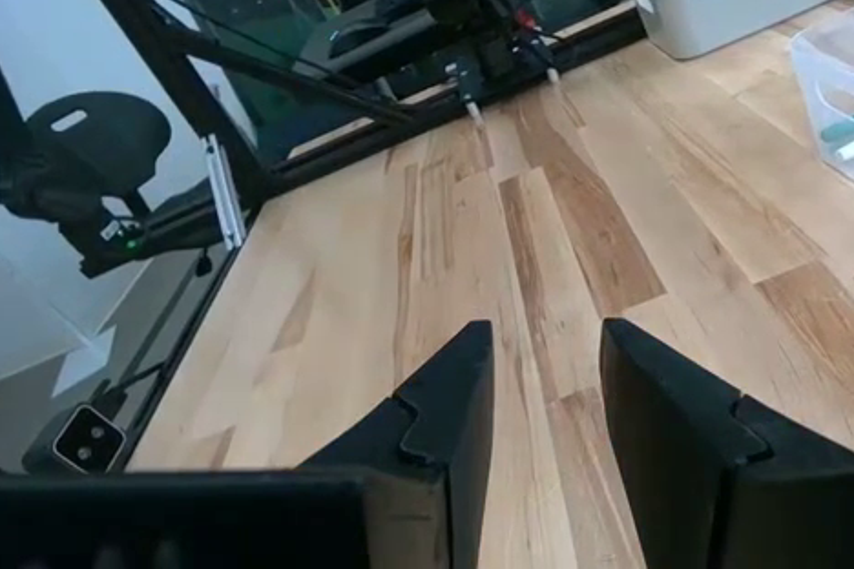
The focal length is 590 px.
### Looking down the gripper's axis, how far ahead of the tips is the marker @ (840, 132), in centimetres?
Roughly 29.9 centimetres.

